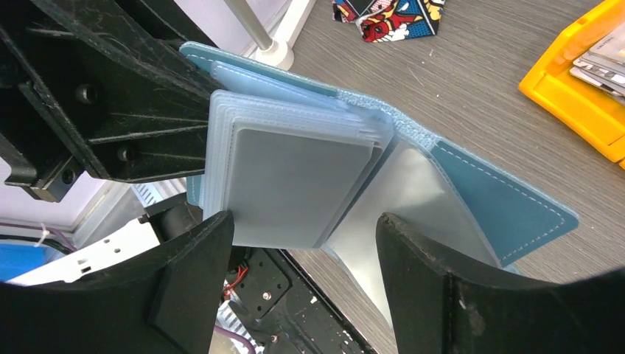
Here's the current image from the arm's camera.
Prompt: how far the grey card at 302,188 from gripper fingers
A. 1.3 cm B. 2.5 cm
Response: B

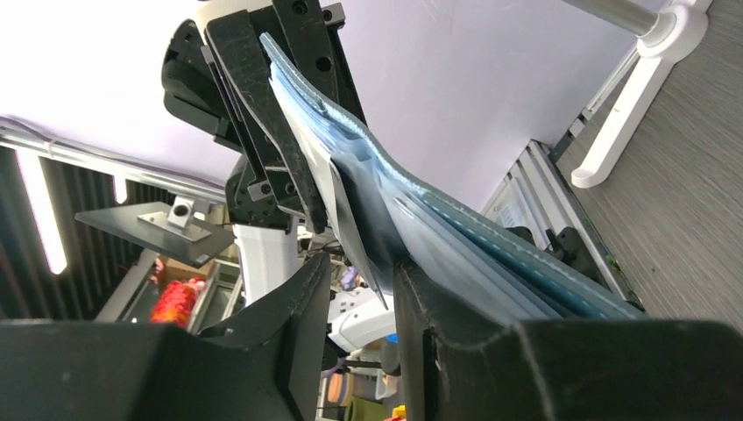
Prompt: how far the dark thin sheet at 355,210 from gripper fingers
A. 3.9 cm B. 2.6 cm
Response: B

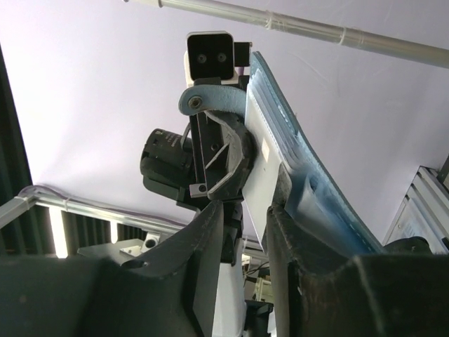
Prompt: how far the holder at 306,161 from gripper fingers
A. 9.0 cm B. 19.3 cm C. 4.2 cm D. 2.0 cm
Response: C

